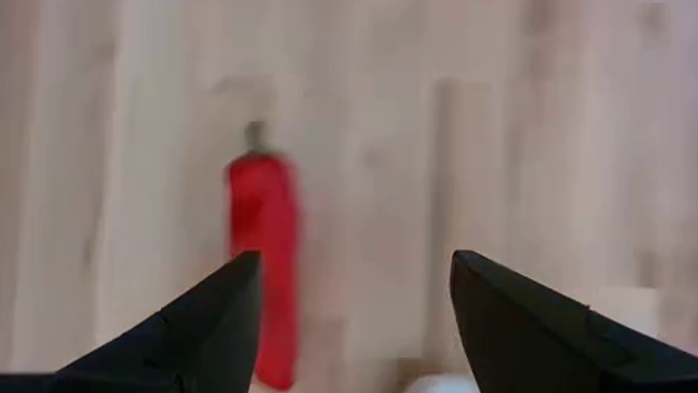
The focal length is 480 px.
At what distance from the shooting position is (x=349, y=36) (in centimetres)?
27.0

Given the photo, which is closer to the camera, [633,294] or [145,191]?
[145,191]

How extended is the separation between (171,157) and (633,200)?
0.26 m

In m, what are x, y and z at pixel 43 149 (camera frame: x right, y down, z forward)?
(-0.166, -0.025, 0.252)

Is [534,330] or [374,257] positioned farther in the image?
[374,257]

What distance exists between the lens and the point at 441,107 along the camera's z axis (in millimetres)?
273

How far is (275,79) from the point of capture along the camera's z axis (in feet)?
0.87

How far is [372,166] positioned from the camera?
10.54 inches

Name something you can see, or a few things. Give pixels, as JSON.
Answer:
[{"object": "long red pepper", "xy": [269, 260]}]

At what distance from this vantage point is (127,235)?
25.4 cm

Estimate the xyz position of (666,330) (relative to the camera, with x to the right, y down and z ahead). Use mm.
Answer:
(178, 75, 278)

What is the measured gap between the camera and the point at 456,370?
26.7 centimetres

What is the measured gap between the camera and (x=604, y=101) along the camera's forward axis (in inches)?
11.07

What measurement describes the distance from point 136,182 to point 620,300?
276 mm

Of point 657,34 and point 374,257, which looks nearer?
point 374,257

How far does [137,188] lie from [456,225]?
0.18 metres

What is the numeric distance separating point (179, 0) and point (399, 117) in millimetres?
138

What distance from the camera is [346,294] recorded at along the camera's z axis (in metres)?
0.26
